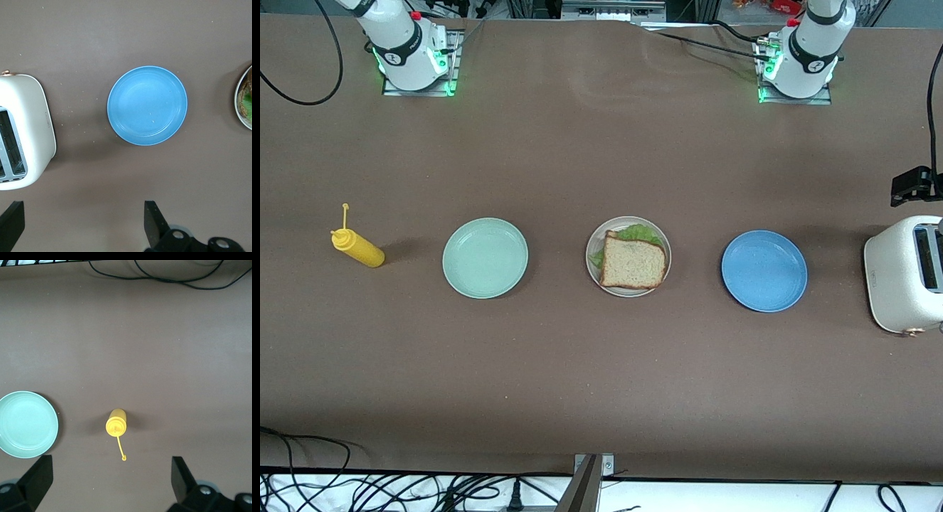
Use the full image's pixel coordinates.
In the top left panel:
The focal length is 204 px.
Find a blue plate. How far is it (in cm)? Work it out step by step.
Location: (147, 105)
Edge pixels: (107, 105), (187, 105)
Span in pixels = 187 - 107 = 80 px
Actual span: about 19.9 cm
Distance = focal length * actual span / span in pixels = 204 * 19.9 / 80 = 50.7 cm
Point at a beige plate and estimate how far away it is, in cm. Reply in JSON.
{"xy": [238, 105], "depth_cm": 51.0}
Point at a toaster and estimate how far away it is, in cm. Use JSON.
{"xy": [6, 137], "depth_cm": 40.1}
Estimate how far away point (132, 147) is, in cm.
55.5
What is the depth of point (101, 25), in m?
0.477
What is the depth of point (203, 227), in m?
0.621
